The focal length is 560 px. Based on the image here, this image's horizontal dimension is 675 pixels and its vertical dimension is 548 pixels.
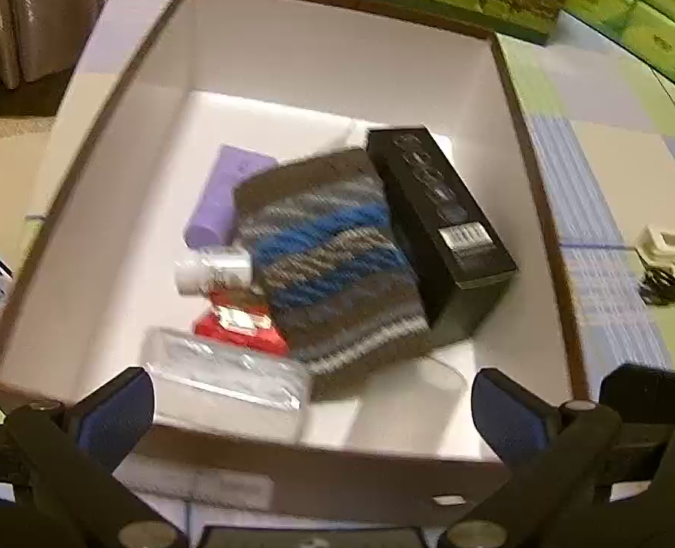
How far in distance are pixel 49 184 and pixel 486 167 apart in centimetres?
32.3

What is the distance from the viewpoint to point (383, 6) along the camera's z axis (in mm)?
396

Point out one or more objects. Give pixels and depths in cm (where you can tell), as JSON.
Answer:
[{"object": "red packet", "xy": [239, 326], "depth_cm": 30.0}, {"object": "small white bottle", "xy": [212, 271], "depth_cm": 33.5}, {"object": "striped knit hat", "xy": [337, 258], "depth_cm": 32.8}, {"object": "purple tube", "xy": [220, 194], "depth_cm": 37.0}, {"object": "clear plastic pack", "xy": [227, 382]}, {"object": "long black carton", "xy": [438, 220], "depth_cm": 31.8}]

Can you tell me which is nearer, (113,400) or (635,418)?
(113,400)

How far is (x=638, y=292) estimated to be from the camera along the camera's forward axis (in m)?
0.432

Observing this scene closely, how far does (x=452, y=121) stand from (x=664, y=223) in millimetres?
244

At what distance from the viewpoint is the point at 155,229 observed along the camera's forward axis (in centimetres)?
37.3

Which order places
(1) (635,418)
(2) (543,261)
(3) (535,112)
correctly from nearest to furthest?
(1) (635,418)
(2) (543,261)
(3) (535,112)

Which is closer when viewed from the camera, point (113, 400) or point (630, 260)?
point (113, 400)

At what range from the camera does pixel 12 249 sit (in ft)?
1.970

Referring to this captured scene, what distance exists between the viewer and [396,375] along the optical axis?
32.6 cm

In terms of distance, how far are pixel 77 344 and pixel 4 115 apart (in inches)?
58.22

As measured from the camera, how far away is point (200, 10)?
0.397 meters

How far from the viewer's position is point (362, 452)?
7.51 inches

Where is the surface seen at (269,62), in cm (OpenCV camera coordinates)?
(-5.5, -17.4, 43.6)

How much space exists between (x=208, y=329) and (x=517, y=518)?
0.813 ft

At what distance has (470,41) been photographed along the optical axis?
0.408m

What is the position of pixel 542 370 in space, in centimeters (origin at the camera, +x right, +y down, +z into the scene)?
(10.1, 4.9, 26.3)
